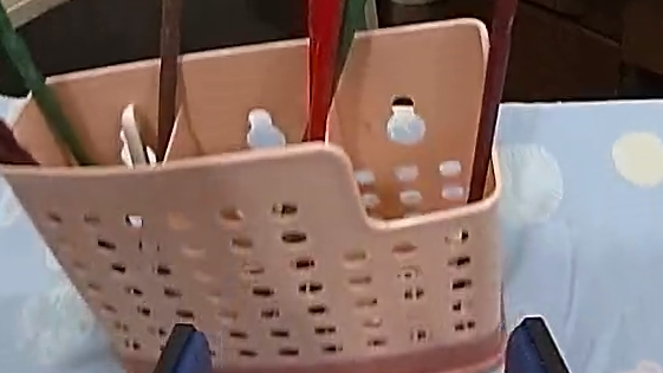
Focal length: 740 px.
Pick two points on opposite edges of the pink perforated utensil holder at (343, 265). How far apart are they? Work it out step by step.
True size ≈ 18.0 cm
Edge pixels: (52, 252), (498, 196)
Size in pixels = √((498 − 52)² + (252 − 196)²) = 450 px
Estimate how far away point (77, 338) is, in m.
0.366
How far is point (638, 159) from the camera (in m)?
0.383
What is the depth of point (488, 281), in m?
0.285
